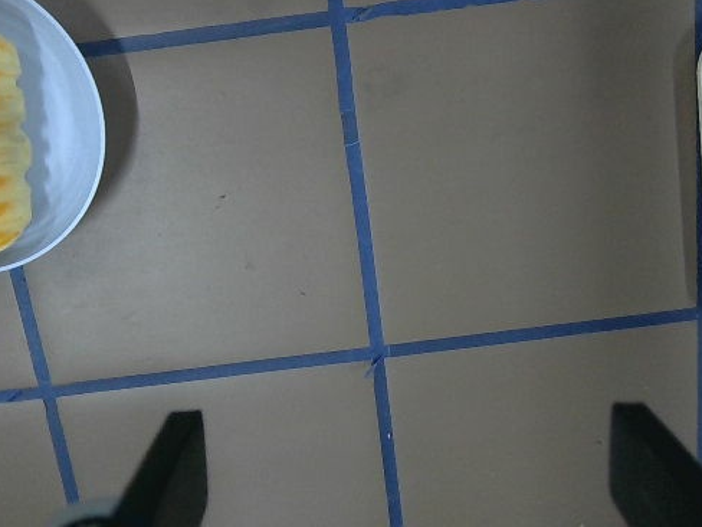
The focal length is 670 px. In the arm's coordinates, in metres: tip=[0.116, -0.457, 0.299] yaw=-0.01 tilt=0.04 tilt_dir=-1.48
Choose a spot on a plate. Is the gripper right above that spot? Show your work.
Plate: at (65, 123)
Going straight down, the gripper lands at: (370, 197)
Error right in the picture ~ -0.202 m
Error up in the picture ~ 0.056 m
Picture right, in the arm's axes = (cos(yaw), sin(yaw)) = (cos(-0.01), sin(-0.01)) = (1.000, -0.010)
Picture up, in the arm's axes = (-sin(yaw), cos(yaw)) = (0.010, 1.000)
Move = error right * picture right + error up * picture up = -0.202 * (1.000, -0.010) + 0.056 * (0.010, 1.000) = (-0.201, 0.058) m
Goal = tip + move = (0.116, -0.457) + (-0.201, 0.058) = (-0.085, -0.399) m
Length of the move = sqrt((-0.201)**2 + 0.058**2) = 0.209 m
Lined up (within 0.02 m)? 0.209 >= 0.02, so no
